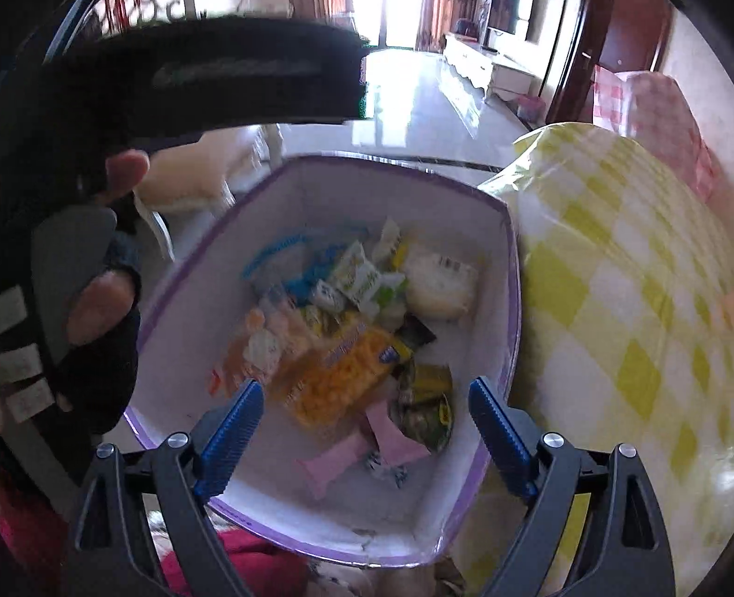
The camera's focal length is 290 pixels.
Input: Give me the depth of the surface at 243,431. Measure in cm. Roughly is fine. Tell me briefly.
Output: Around 9 cm.
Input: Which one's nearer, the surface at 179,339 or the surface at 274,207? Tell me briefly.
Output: The surface at 179,339.
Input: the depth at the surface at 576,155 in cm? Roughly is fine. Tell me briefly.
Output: Depth: 31 cm.
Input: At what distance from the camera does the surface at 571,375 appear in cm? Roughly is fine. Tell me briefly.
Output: About 15 cm from the camera.
